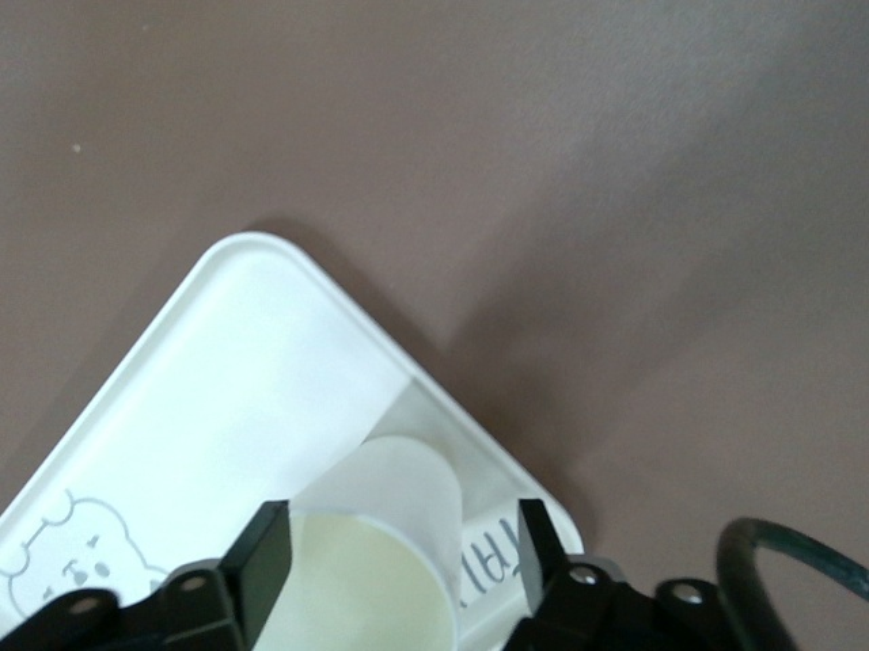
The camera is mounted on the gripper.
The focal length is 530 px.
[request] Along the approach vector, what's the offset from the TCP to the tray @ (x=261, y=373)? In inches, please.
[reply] 3.3
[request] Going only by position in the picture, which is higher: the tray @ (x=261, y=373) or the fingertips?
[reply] the tray @ (x=261, y=373)
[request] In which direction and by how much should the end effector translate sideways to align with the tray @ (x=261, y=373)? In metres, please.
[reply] left 0.070
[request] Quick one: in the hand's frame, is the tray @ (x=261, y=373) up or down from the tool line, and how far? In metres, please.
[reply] up 0.029
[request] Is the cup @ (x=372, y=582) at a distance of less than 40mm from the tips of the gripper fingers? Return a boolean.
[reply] true
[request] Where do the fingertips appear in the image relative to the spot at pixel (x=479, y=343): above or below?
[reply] below
